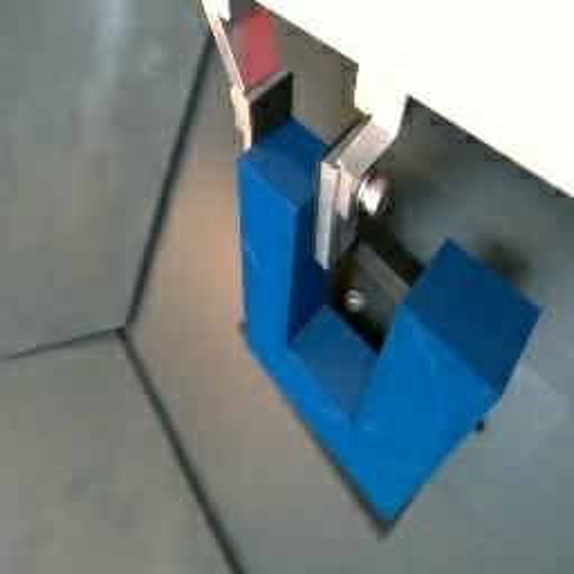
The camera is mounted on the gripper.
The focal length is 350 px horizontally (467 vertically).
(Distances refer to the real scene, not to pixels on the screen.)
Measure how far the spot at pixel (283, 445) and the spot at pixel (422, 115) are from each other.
183mm
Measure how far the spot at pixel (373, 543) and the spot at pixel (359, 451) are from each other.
85mm
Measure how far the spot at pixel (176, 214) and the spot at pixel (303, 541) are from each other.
227mm
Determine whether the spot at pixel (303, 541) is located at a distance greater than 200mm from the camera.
Yes
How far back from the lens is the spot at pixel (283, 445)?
251mm
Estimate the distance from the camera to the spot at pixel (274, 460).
256mm
